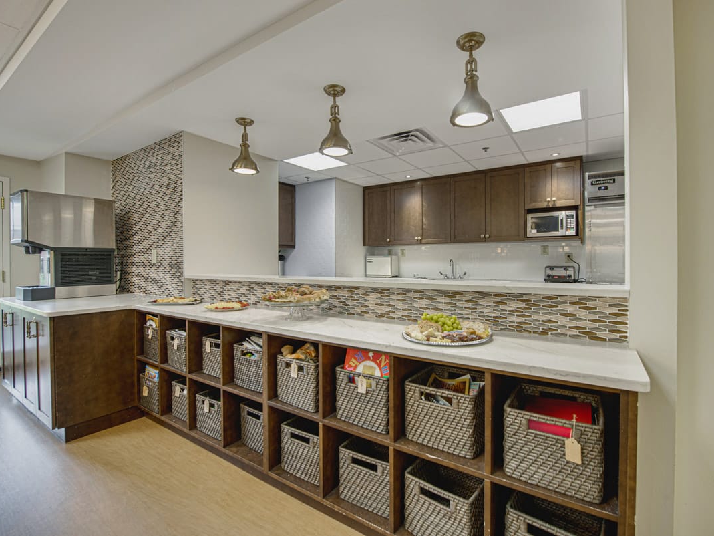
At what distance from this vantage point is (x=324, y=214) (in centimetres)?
497

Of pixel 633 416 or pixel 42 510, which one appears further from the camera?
pixel 42 510

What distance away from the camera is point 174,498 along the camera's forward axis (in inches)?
73.9

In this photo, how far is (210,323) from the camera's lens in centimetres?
219

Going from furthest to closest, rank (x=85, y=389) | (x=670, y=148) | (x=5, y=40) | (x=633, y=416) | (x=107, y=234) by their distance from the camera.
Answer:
(x=107, y=234), (x=85, y=389), (x=5, y=40), (x=670, y=148), (x=633, y=416)

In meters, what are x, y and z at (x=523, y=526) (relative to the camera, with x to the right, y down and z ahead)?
(0.57, 0.89, 1.17)

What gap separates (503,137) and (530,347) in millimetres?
2458

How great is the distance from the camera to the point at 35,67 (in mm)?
2245

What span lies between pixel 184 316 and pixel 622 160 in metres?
4.59

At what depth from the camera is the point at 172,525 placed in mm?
1680

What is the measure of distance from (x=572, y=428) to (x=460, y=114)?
1.37 meters

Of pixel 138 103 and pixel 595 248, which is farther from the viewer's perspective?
pixel 595 248

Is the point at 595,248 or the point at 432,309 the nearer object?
the point at 432,309

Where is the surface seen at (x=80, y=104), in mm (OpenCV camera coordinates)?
(-2105, -1250, 2778)

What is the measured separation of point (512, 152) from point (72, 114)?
4.02 m

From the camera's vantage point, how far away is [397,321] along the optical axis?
1997mm

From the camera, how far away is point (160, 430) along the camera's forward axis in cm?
263

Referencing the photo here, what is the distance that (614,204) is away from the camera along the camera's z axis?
11.4 feet

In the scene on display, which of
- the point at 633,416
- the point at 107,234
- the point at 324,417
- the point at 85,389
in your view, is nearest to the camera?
the point at 633,416

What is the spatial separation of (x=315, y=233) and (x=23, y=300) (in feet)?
10.1

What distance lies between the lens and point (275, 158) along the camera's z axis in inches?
152

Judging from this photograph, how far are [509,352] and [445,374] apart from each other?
0.49m

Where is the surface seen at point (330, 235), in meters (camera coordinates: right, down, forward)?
(-0.36, -0.46, 4.93)
